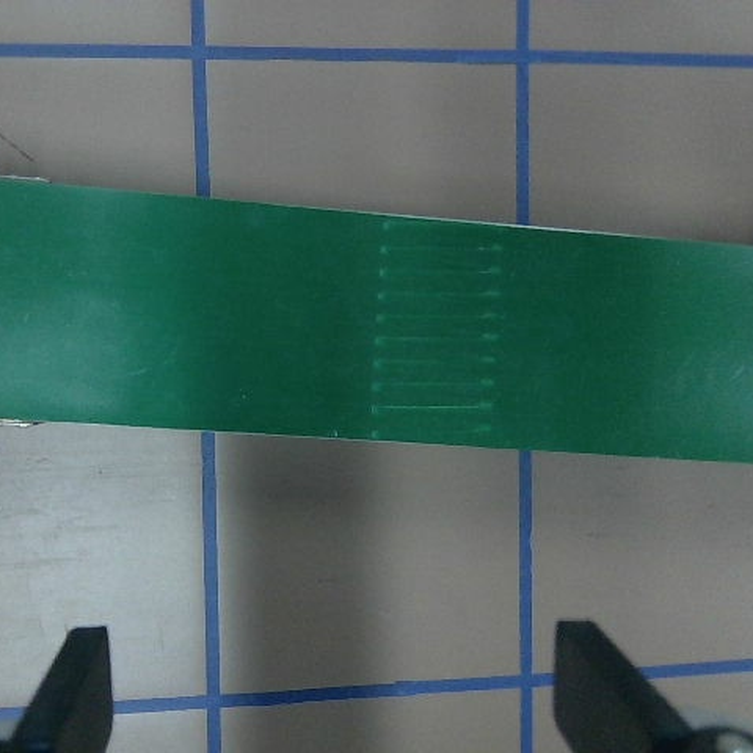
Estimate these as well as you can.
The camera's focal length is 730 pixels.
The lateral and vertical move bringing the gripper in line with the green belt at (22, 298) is seventeen centimetres left and eight centimetres up.
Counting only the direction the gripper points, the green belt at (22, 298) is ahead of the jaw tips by thirty centimetres.
